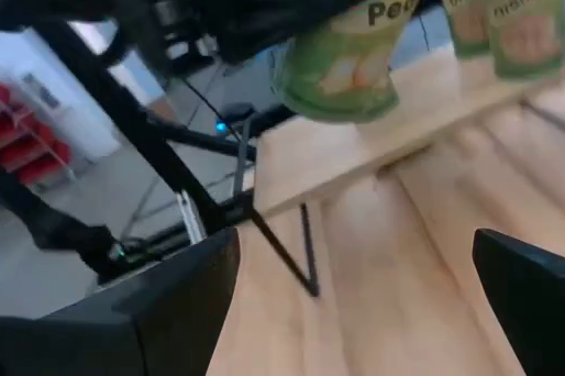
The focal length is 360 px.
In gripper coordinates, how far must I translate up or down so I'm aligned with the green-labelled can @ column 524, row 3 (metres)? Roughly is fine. up 0.09
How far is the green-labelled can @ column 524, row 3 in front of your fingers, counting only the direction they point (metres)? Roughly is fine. 0.25
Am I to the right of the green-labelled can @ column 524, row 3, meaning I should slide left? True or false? False.
